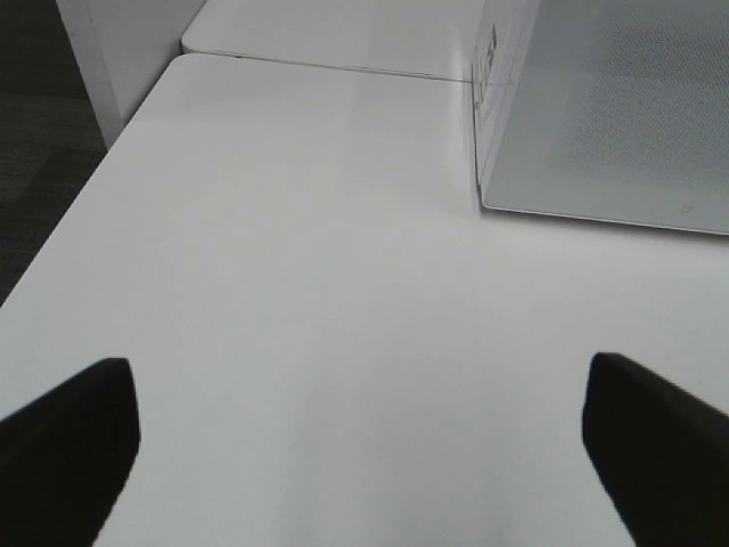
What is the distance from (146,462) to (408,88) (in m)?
0.412

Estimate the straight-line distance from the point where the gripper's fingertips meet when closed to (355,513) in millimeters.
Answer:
194

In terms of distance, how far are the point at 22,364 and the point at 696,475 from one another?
351 mm

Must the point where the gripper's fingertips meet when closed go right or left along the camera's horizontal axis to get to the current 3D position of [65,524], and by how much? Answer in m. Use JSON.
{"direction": "left", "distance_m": 0.049}

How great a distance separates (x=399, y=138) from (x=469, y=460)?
0.293 metres

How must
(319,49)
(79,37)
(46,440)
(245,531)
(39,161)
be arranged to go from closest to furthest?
(46,440) < (245,531) < (79,37) < (319,49) < (39,161)

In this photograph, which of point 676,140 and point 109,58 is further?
point 109,58

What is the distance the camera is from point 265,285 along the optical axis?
382mm

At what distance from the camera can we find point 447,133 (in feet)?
1.688

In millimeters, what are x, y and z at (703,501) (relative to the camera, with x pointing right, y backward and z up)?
(51, -85, -38)

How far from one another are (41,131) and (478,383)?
1.824m

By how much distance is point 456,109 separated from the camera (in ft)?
1.781

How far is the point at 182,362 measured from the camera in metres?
0.338

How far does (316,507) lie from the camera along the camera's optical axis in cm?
28.7

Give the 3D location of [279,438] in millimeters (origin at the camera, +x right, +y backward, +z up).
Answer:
(-45, -310, -104)

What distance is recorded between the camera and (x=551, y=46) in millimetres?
346

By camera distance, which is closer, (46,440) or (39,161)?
(46,440)

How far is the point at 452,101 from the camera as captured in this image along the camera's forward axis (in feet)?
1.810

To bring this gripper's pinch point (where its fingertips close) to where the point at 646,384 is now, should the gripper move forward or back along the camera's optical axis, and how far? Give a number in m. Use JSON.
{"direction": "back", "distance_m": 0.019}

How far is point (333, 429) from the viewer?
1.036ft

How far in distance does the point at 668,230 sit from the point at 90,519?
451 mm

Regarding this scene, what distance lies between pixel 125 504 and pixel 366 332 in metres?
0.161

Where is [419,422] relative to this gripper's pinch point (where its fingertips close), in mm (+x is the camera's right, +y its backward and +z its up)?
(33, -201, -67)

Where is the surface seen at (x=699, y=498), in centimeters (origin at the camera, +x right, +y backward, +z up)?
(5.1, -8.5, -3.8)

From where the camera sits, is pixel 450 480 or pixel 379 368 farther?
pixel 379 368

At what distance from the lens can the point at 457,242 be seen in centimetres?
42.2

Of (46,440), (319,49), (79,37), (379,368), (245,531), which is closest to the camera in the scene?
(46,440)
